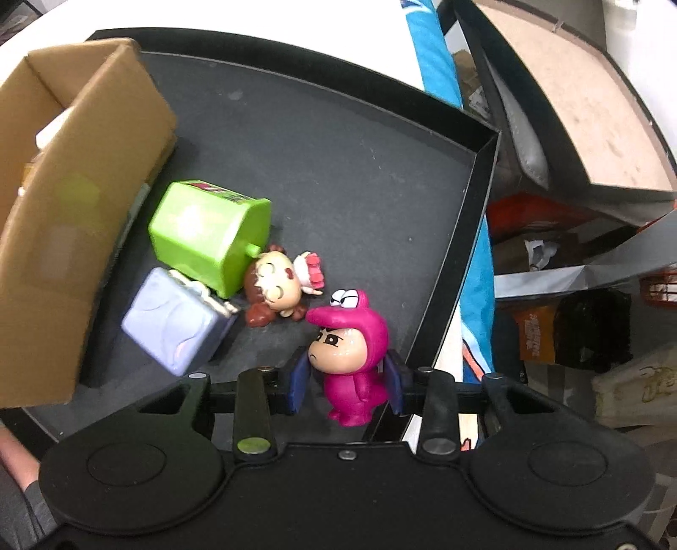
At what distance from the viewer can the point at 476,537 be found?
0.033 meters

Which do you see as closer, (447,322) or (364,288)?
(447,322)

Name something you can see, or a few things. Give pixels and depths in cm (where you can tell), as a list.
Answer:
- green container (212, 237): 14.0 cm
- lilac cube (178, 326): 13.7 cm
- black tray (339, 169): 20.4 cm
- box (64, 212)
- floor (557, 389): 69.6 cm

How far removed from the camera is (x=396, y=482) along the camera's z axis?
48 mm

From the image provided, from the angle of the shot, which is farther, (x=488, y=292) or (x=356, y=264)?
(x=488, y=292)

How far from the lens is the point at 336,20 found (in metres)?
0.229

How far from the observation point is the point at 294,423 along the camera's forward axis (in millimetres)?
180

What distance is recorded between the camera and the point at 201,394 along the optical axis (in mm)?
77

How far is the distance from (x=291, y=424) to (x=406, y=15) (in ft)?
1.260

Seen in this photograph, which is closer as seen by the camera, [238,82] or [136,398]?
[136,398]

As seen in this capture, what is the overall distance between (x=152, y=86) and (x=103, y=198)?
0.068m

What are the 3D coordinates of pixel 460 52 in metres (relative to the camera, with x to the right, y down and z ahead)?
(0.287, -0.575, 0.606)

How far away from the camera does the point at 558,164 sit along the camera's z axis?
238 millimetres

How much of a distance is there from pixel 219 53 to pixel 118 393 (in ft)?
0.904

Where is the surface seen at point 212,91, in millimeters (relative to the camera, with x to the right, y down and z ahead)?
(-107, -150, 202)

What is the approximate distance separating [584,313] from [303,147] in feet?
1.694

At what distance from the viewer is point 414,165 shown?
21.1 cm

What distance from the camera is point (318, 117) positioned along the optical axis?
0.207 m
